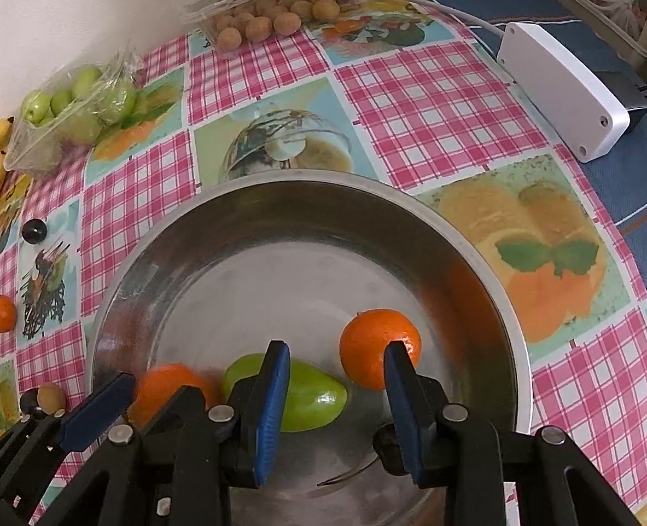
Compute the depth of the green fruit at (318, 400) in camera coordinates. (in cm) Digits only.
13.8
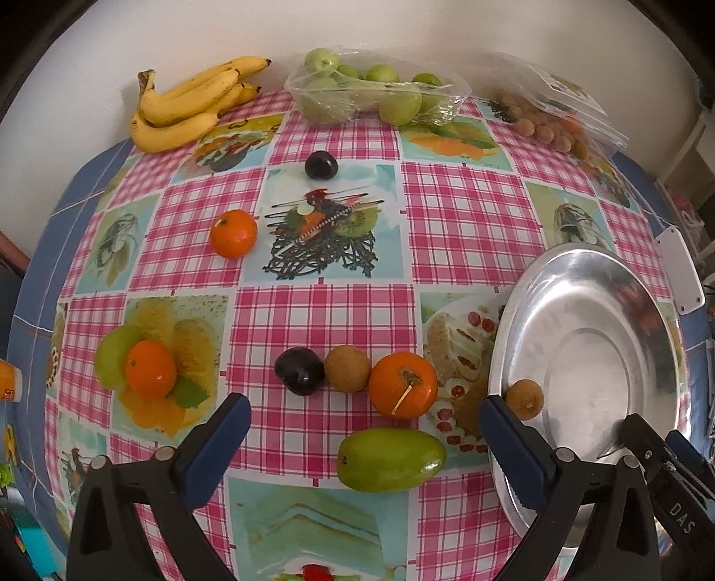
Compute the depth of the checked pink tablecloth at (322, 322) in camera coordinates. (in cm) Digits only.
17.4
